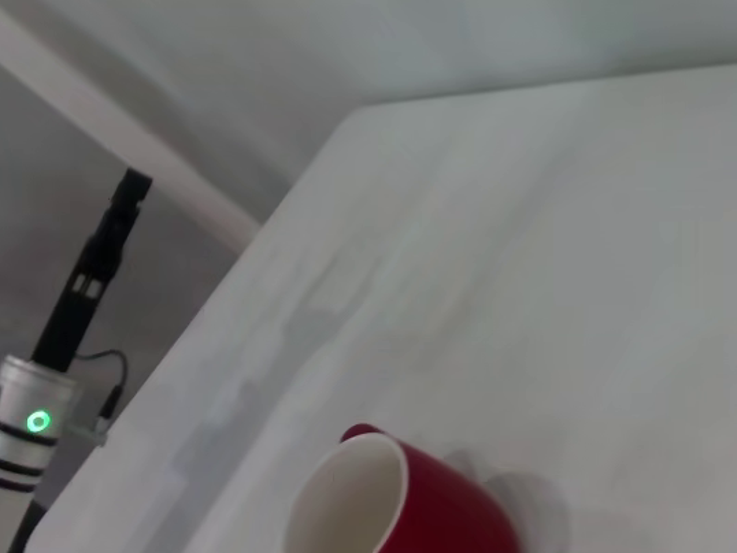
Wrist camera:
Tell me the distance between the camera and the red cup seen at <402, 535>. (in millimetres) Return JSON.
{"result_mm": 330}
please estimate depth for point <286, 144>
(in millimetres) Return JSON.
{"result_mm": 1241}
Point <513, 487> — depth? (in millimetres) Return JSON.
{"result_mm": 413}
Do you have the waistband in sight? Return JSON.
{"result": false}
